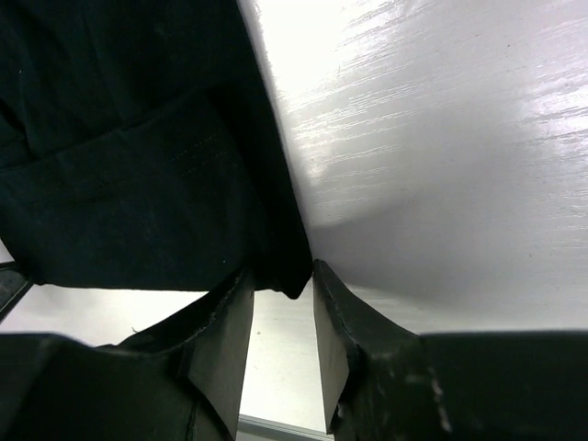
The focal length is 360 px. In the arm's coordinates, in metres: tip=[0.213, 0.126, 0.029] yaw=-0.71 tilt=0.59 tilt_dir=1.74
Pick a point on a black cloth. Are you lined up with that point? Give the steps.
Black cloth: at (145, 179)
Where the gripper would land: (284, 268)
Gap right in the image ≈ -0.068 m
Gap up in the image ≈ 0.029 m
Image right, in the arm's axes = (cos(yaw), sin(yaw)) = (cos(-0.71), sin(-0.71)) = (0.758, -0.652)
Image up, in the arm's axes = (-sin(yaw), cos(yaw)) = (0.652, 0.758)
Move = gap right × image right + gap up × image up = -0.068 × (0.758, -0.652) + 0.029 × (0.652, 0.758) = (-0.033, 0.066) m
New position = tip + move = (0.213, 0.126) + (-0.033, 0.066) = (0.180, 0.192) m
Distance to move = √((-0.033)² + 0.066²) = 0.074 m
Lined up (within 0.02 m)? 0.074 ≥ 0.02, so no
